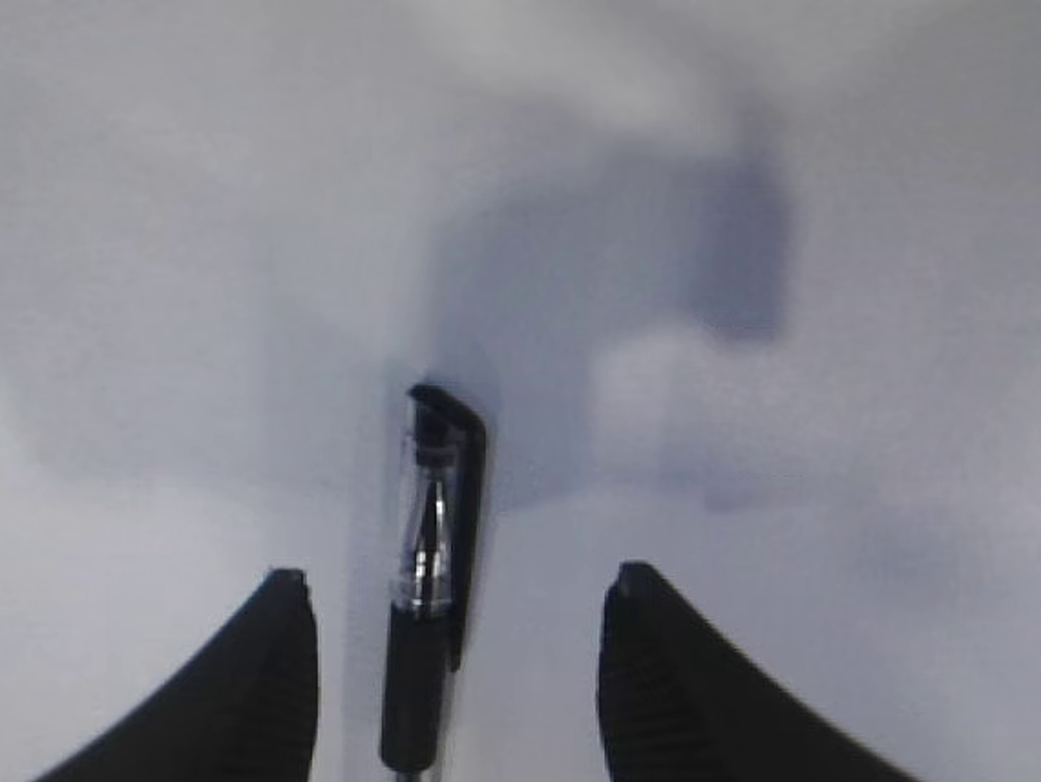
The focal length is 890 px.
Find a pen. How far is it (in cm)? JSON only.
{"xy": [446, 437], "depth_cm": 13.6}
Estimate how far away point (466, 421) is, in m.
0.137
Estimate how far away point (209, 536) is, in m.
0.150
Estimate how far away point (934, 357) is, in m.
0.138
